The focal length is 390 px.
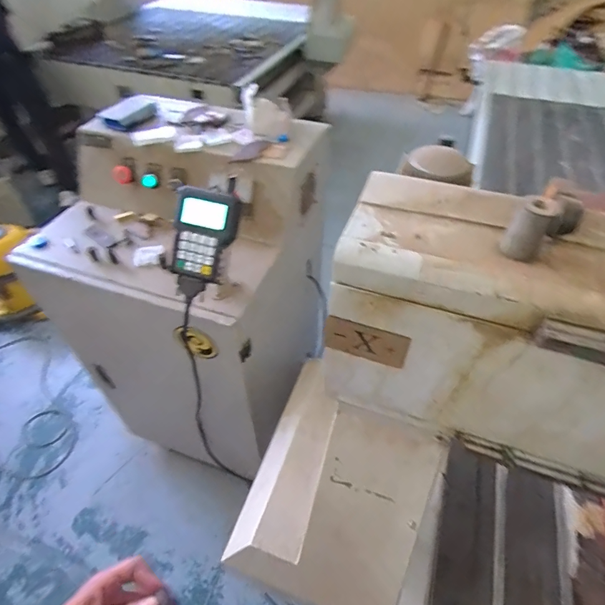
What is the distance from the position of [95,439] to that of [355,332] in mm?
1521

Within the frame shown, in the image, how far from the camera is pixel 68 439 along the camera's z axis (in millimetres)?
1537

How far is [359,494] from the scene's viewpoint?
0.54m

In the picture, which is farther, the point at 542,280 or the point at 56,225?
the point at 56,225

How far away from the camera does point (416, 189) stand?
0.38 m

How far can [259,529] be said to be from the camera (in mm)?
610

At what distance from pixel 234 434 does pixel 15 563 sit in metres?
0.78

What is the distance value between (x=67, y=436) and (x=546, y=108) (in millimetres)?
2469

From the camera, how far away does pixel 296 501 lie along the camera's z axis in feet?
2.06

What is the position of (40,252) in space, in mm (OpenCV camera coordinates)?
(-575, -109, 867)

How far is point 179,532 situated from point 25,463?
66.7 cm

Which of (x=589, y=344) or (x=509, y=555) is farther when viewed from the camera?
(x=509, y=555)

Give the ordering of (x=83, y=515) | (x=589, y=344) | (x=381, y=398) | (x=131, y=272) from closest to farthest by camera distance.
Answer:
(x=589, y=344), (x=381, y=398), (x=131, y=272), (x=83, y=515)

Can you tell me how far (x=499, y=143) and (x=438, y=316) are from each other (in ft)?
5.23

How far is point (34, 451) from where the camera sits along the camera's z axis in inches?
59.47

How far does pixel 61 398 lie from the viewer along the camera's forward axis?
167.5 cm

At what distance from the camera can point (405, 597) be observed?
0.59 m

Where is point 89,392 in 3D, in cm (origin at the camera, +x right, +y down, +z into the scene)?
(-90.8, 38.2, 168.2)

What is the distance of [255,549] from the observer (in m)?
0.60

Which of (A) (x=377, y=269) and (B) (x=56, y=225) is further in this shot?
(B) (x=56, y=225)

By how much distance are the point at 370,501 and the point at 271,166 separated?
25.75 inches

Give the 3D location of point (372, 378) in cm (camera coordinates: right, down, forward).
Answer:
(7.7, 8.4, 43.2)

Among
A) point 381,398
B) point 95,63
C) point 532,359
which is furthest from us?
point 95,63
